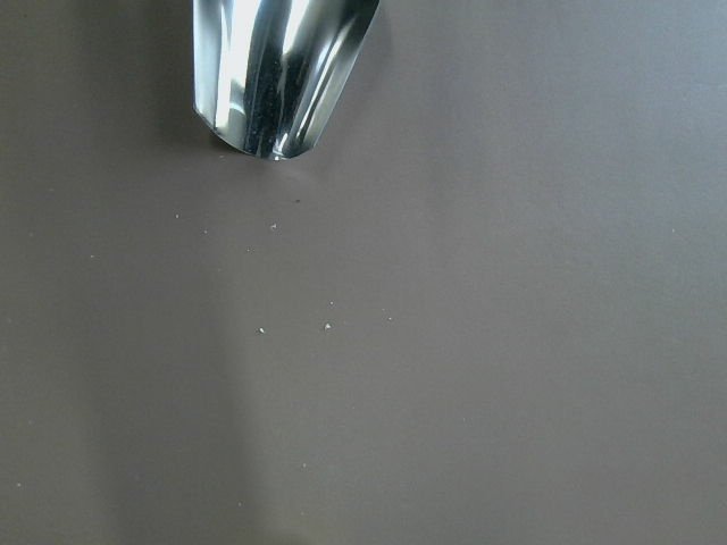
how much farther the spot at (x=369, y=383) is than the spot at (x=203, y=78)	1.8 inches
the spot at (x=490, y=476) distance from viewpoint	13.2 inches
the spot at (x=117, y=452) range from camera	12.5 inches
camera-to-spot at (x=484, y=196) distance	12.6 inches
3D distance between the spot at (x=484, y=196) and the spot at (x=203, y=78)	6.8 inches
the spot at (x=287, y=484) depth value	12.9 inches
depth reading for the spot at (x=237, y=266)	12.4 inches
